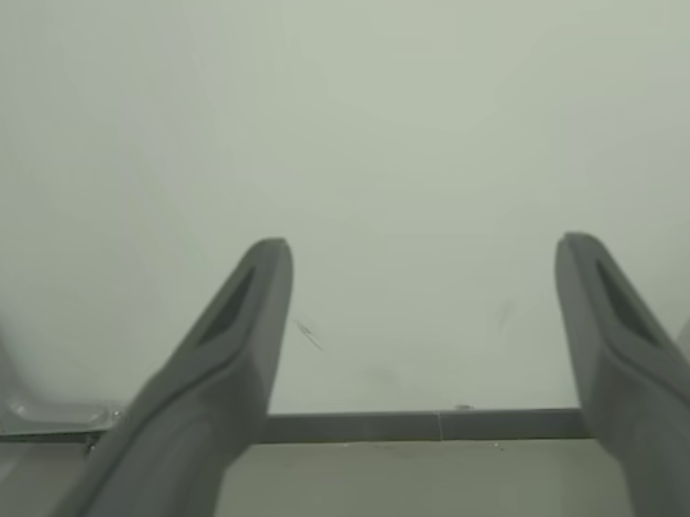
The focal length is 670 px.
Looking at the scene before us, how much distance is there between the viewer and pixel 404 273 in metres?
0.829

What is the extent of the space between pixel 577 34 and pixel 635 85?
0.080m

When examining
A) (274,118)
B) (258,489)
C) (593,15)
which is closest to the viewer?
(593,15)

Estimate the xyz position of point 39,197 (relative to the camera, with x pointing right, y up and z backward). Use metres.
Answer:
(-0.405, 0.082, -0.919)

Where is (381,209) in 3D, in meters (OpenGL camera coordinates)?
(0.046, 0.060, -0.803)

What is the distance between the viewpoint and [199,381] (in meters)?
0.082

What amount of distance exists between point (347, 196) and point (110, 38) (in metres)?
0.332

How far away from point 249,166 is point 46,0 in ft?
0.985

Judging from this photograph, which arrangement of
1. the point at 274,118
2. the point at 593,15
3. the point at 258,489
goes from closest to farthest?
the point at 593,15 < the point at 274,118 < the point at 258,489

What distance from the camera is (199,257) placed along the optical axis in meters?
0.894

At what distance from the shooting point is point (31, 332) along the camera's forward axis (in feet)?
3.337

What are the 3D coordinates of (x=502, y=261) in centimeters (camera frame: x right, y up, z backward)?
(19.2, -0.1, -79.0)

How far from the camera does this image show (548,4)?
0.666 m

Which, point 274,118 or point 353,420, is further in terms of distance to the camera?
point 353,420

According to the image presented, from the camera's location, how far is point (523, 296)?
0.801m

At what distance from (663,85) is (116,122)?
0.633 m

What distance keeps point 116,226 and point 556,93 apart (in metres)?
0.580

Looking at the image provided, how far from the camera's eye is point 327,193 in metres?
0.812

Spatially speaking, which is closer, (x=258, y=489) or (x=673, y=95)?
(x=673, y=95)

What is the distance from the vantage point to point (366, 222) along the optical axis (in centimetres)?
81.4

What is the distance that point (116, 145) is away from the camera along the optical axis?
0.859 metres

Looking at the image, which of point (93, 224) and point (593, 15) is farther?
point (93, 224)

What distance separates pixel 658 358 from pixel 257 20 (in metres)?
0.740
